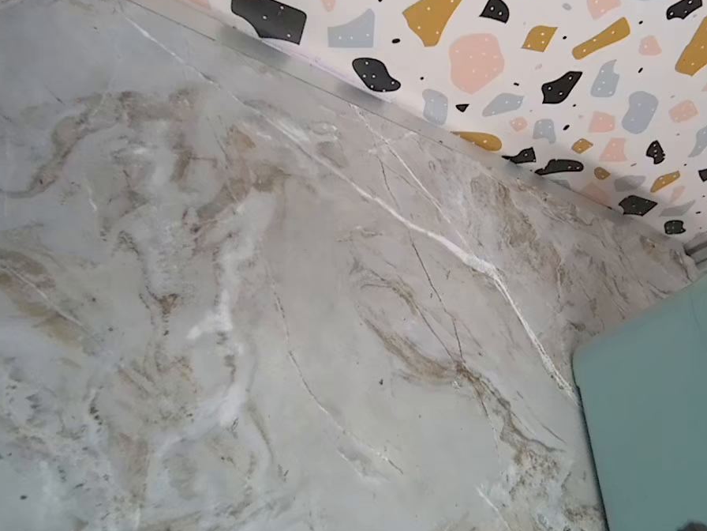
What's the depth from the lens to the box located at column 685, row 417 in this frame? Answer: 34.2cm
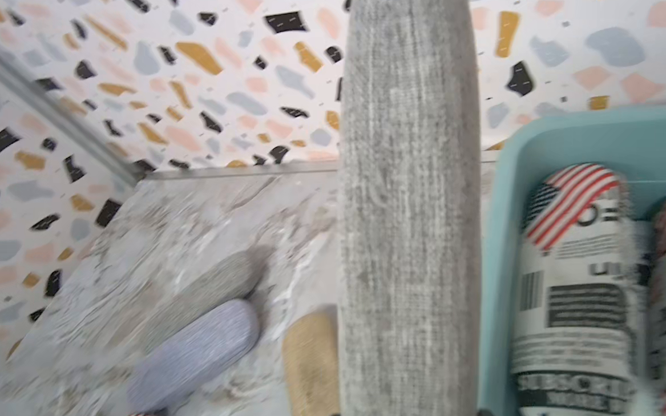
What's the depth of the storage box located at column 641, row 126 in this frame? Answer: 20.6cm
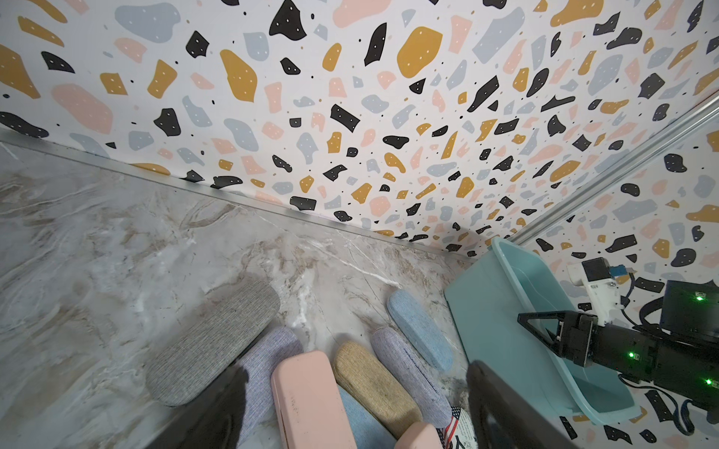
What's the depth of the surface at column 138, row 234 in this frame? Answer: 33.4cm
